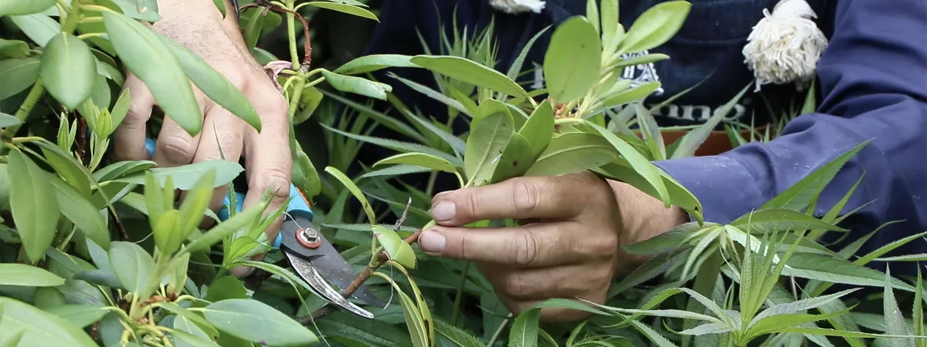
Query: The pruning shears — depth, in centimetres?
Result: 68.9 centimetres
